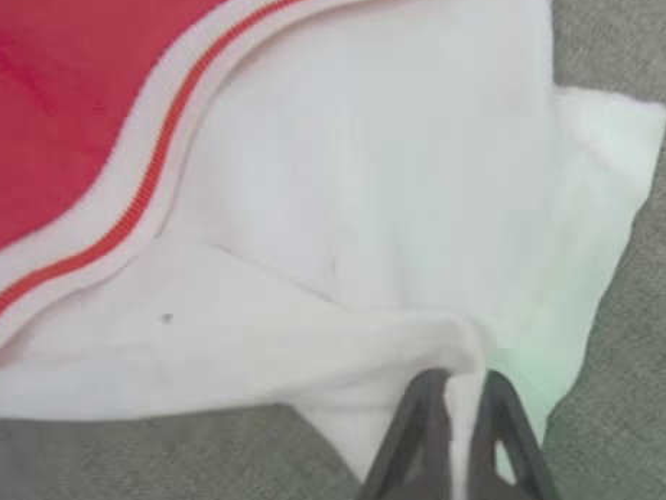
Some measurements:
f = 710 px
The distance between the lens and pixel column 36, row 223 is 0.13 metres.
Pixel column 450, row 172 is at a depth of 0.13 metres.
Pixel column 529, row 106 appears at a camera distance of 0.13 metres.
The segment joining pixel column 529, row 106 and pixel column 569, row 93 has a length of 0.02 metres.
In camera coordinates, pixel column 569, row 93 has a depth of 0.14 metres.
